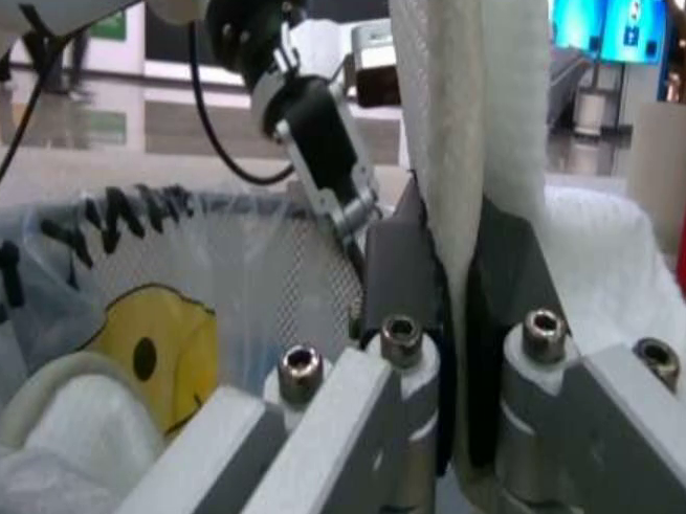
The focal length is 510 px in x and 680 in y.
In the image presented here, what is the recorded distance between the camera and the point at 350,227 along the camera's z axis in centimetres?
26.4

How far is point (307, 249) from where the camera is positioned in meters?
0.27

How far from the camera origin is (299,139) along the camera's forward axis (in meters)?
0.26

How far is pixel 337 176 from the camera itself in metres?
0.26

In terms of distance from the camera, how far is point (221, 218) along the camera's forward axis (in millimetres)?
271

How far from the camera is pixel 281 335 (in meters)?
0.28

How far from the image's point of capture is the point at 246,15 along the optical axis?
28.4 cm

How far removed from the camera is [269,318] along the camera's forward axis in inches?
10.90

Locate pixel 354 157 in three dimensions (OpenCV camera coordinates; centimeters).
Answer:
(0.6, -3.9, 26.4)

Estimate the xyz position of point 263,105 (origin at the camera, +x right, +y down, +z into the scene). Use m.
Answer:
(-0.043, -0.063, 0.283)

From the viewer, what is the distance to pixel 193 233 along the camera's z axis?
26.5 cm

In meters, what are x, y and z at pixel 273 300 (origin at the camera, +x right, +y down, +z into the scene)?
(-0.036, 0.017, 0.275)
